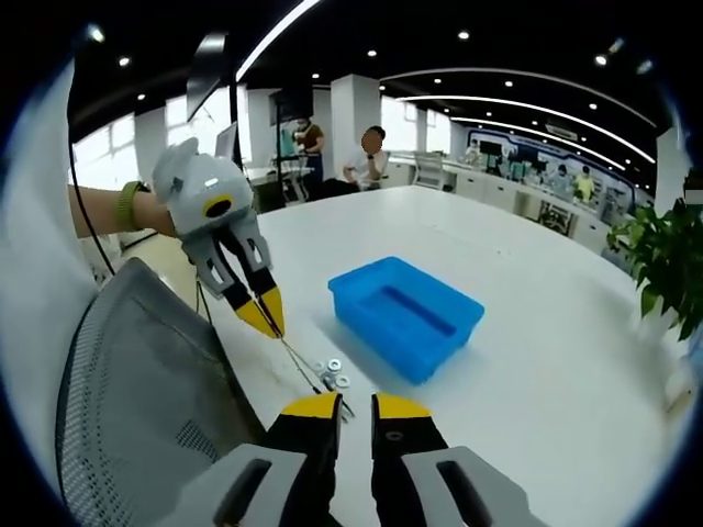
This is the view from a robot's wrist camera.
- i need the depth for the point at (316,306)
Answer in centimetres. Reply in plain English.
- Relative to the camera, the point at (316,306) sits at a depth of 33.6cm.
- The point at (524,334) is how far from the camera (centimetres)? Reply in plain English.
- The distance from the camera to the point at (524,334) is 27.3cm.
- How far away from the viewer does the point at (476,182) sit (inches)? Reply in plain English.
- The camera is separated from the point at (476,182) by 89.7in.
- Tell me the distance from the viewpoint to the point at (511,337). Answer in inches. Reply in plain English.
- The point at (511,337) is at a depth of 10.6in.
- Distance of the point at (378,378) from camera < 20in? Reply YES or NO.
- YES
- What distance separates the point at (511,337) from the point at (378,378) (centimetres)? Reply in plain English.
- The vector from the point at (511,337) to the point at (378,378) has a length of 20.3cm.
